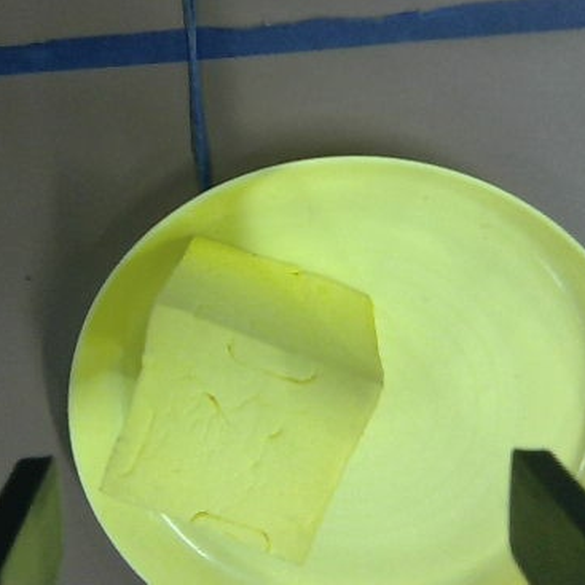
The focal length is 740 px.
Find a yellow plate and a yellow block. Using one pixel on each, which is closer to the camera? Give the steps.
Yellow plate: at (507, 348), depth ~ 24.8 cm
Yellow block: at (246, 394), depth ~ 20.2 cm
Comparison: 20.2 < 24.8
Closer: yellow block
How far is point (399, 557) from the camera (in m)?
0.27
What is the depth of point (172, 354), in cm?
20.2
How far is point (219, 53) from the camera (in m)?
0.24
